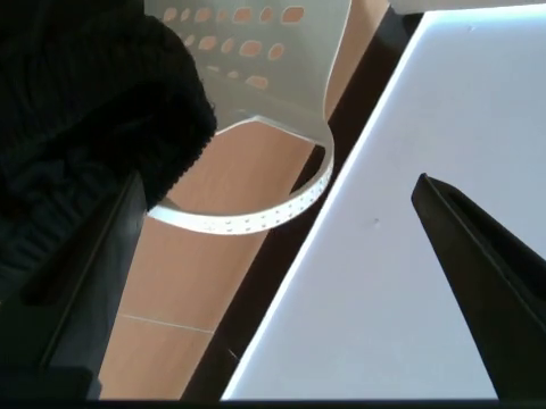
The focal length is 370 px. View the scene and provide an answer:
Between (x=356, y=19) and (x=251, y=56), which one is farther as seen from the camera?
(x=356, y=19)

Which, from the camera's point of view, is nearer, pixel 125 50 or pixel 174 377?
pixel 125 50

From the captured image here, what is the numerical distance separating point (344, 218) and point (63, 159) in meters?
0.607

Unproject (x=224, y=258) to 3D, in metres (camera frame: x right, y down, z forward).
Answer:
(-0.095, 0.106, 0.720)

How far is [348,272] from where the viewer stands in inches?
25.78

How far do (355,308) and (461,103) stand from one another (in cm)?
39.8

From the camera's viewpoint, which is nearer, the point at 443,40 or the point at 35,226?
the point at 35,226

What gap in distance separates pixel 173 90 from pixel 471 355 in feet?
1.747

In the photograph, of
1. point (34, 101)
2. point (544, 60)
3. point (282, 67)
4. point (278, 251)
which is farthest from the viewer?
point (278, 251)

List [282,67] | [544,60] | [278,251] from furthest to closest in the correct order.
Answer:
[278,251], [544,60], [282,67]

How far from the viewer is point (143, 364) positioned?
664 millimetres

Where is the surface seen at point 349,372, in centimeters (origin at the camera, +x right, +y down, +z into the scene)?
(12.2, 26.6, 58.7)

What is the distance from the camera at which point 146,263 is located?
23.86 inches

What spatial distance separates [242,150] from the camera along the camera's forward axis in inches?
26.30

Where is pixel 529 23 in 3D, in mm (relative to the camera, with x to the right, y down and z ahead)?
(429, -304, 632)

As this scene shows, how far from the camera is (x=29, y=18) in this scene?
0.131 meters

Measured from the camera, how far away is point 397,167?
0.678 metres

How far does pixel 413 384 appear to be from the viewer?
52.8 cm

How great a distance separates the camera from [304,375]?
2.066ft

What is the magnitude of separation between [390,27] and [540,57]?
12.01 inches

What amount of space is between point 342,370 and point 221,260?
29.2 centimetres

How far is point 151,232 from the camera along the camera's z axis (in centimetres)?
59.4

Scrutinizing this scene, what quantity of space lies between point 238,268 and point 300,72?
1.739 feet
